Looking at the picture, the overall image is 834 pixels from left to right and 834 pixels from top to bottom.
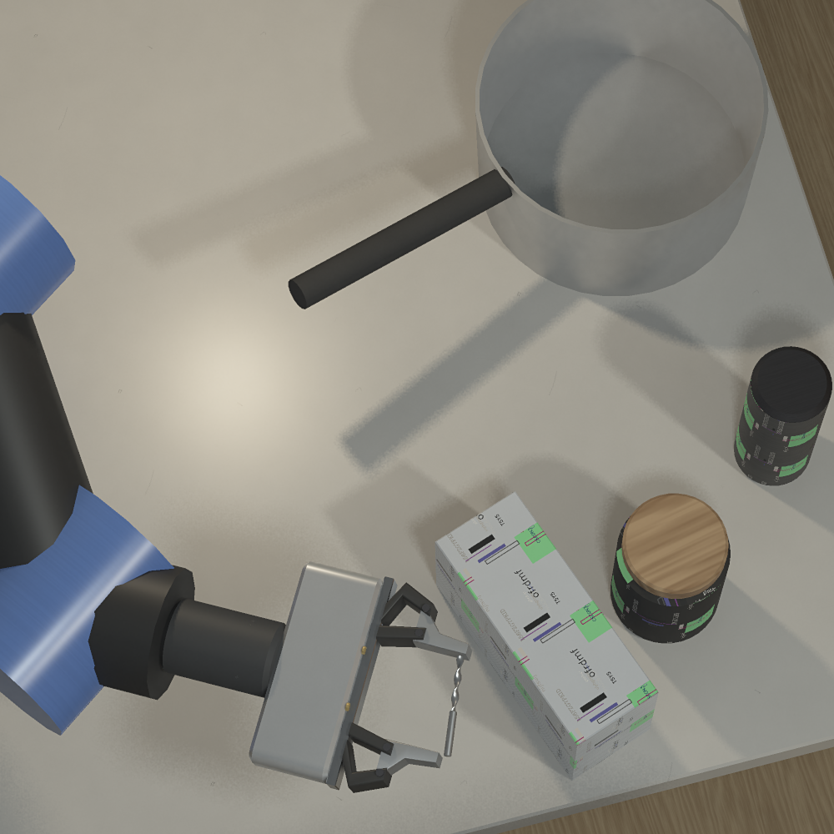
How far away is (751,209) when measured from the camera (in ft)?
6.709

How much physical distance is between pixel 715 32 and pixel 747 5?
0.827 metres

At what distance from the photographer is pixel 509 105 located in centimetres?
207.2

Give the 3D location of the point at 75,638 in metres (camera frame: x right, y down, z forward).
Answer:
(-0.196, 0.127, 1.638)

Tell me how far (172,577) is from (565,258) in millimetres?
452

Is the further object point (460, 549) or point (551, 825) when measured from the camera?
point (551, 825)

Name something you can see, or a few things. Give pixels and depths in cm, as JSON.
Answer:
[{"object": "jar", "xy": [670, 568], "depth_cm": 183.4}, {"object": "box", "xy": [544, 635], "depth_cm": 183.6}]

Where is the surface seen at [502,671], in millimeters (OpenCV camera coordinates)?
(57, 170, 1906)

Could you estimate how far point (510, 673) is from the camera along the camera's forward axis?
188.1cm

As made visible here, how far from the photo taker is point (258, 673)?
1.641 meters

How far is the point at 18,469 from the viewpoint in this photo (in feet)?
5.395

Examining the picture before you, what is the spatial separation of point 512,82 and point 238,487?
35.6 centimetres

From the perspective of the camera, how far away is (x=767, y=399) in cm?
185.1

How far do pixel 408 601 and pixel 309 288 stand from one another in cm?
29.9

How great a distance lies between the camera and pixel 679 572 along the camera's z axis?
1833mm

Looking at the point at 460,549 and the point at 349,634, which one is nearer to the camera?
the point at 349,634

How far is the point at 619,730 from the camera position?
1850 mm

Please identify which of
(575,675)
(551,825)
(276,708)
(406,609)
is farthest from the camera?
(551,825)
